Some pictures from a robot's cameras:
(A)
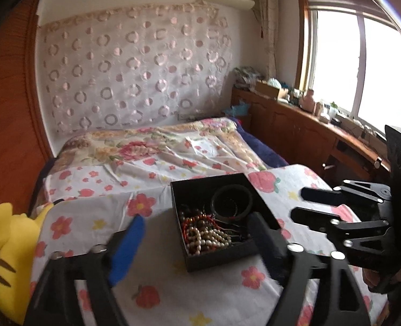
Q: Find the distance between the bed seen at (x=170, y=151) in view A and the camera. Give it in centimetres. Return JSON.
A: {"result_cm": 94.8}
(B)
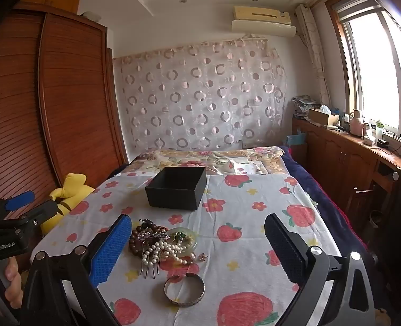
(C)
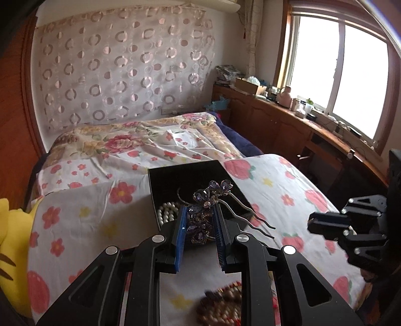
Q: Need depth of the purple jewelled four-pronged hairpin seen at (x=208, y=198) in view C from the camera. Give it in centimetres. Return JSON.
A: {"result_cm": 13.5}
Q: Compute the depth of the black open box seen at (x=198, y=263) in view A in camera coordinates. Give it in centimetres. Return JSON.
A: {"result_cm": 16.6}
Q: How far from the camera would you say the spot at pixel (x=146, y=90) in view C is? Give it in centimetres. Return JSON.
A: {"result_cm": 163.3}
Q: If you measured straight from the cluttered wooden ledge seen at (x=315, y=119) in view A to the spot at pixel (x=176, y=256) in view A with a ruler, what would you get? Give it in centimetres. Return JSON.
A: {"result_cm": 146.2}
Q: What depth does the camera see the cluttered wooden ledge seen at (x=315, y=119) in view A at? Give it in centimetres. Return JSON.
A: {"result_cm": 112.0}
